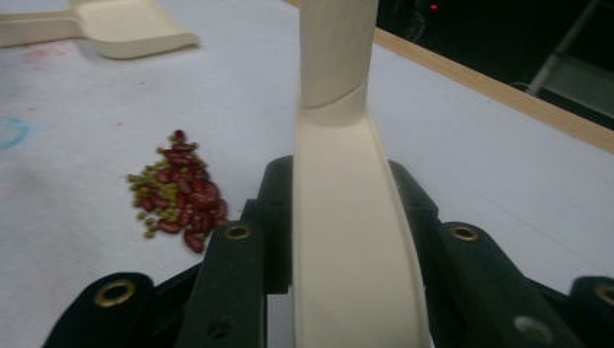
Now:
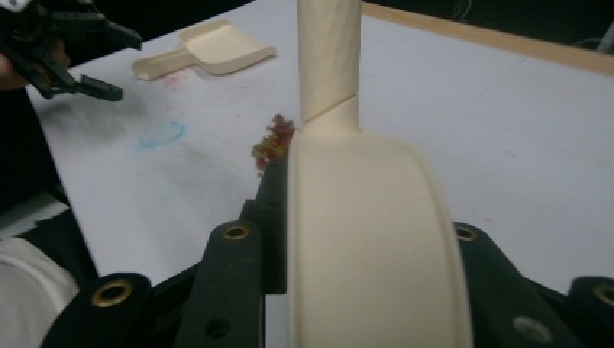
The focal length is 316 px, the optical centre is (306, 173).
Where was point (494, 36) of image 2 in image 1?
[455, 68]
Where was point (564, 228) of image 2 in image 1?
out of view
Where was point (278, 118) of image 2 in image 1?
[178, 136]
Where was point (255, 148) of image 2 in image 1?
[131, 181]
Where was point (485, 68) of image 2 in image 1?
[448, 106]
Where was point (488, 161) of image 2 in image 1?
hidden
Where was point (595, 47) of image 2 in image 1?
[522, 90]
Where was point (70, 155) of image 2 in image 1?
out of view
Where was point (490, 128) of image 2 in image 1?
[453, 188]
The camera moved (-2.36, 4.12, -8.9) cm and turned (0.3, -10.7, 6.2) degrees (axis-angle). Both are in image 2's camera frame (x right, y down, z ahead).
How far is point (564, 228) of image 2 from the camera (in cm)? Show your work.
Match in image 1: out of view, so can't triangulate
Estimated depth ≈ 21.7 cm
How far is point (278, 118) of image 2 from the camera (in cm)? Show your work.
Match in image 1: (178, 136)
Lens distortion: small
Without the rotation = (178, 136) rotated by (-0.3, 10.7, -6.2) degrees = (240, 150)
Shift in x = 240 - 278 = -38 px
Pixels from centre = 240 - 306 = -66 px
Depth = (focal length × move right - pixels from centre × move ahead) / shift = (316 × (-2.36) - (-66) × (-8.9)) / (-38) = (-745.76 - 587.4) / (-38) = -1333.16 / (-38) = 35.1 cm
